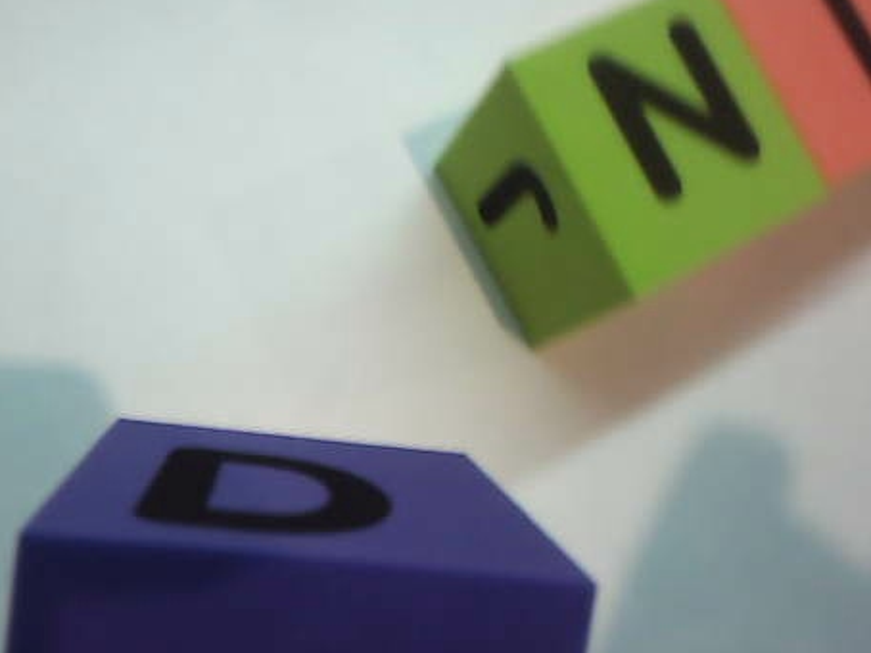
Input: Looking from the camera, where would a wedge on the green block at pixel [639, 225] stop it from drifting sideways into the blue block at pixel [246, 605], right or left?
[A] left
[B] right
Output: [A]
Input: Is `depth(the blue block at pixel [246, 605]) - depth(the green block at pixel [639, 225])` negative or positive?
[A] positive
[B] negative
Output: [B]
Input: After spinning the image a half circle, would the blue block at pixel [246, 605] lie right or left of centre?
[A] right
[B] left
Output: [A]
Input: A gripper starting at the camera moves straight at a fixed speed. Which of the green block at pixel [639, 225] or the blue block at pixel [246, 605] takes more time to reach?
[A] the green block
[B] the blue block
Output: [A]
